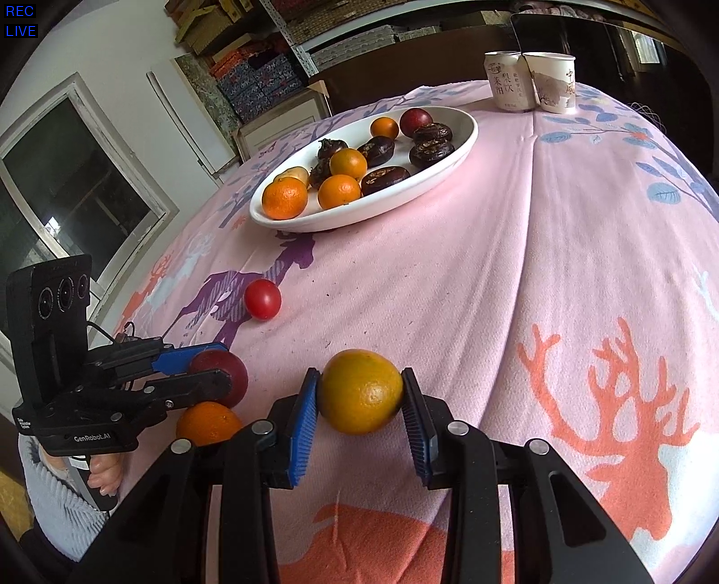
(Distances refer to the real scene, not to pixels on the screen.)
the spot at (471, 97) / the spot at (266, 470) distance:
527 millimetres
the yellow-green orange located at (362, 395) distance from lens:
97 millimetres
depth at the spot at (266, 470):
65 millimetres
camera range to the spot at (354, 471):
110 millimetres
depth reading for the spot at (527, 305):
121 millimetres
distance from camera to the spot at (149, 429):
184 millimetres
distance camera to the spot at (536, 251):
135 millimetres
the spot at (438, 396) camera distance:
116 millimetres
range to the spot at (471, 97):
339 millimetres
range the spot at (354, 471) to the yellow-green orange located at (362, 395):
44 millimetres
